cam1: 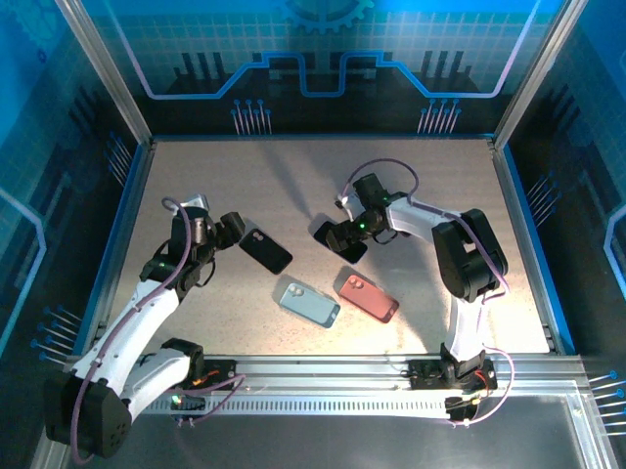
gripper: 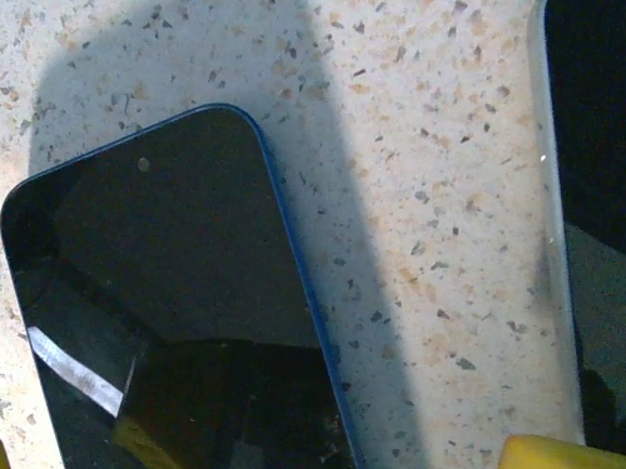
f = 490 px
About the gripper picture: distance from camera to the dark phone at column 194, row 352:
4.5 in
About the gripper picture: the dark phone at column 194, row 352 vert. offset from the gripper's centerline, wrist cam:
0.3 in up
